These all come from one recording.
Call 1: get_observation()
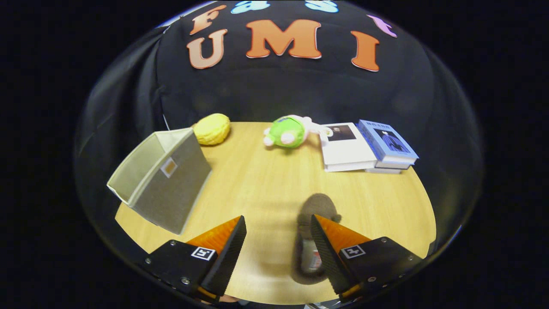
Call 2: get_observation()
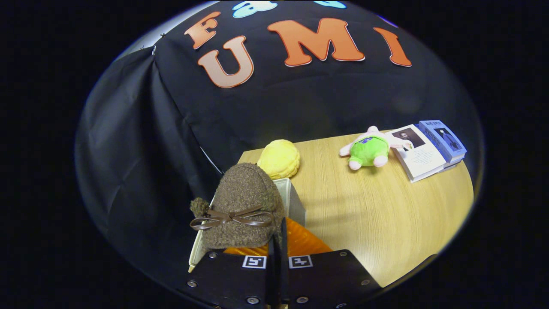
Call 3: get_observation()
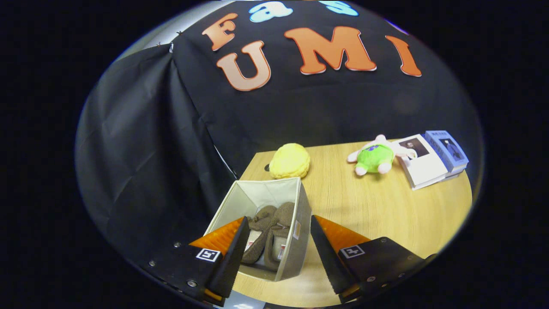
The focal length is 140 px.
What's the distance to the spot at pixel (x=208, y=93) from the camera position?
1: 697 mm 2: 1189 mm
1
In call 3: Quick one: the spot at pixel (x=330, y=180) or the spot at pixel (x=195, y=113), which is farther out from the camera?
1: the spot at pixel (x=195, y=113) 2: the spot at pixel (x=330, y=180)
1
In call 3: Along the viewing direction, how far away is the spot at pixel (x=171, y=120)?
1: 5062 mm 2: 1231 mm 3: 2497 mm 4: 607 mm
4
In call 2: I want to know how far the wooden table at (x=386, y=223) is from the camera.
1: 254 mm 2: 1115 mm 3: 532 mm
1
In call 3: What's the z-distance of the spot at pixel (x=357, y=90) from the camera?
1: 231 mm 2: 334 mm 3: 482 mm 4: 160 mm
3
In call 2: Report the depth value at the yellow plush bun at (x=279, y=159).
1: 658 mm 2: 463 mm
2
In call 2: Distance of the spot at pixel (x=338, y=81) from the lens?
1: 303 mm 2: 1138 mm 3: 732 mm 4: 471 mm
4
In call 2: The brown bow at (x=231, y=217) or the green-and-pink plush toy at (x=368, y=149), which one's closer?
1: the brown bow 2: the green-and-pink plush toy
1
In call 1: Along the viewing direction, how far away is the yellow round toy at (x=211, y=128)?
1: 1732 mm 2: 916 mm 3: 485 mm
3
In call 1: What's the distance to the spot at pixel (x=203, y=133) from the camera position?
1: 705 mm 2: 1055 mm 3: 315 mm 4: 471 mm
4
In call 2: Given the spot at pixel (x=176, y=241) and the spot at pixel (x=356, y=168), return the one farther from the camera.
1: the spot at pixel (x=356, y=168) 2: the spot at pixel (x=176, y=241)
2
